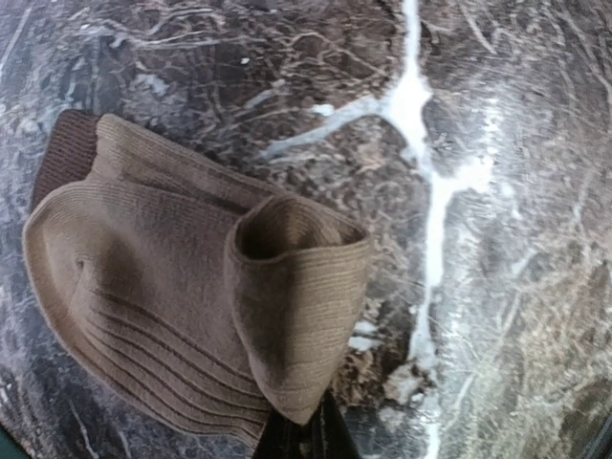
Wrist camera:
Measure how much further back the spot at (x=70, y=101) is relative to the spot at (x=497, y=292). Tell me briefly.
Roughly 2.4 cm farther from the camera.

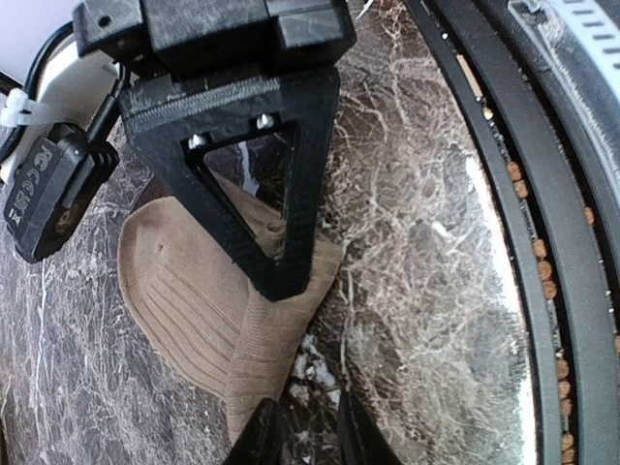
Measure how much further back the spot at (x=239, y=121) is relative to the spot at (x=263, y=448). Tell me briefly.
Roughly 2.9 cm farther from the camera.

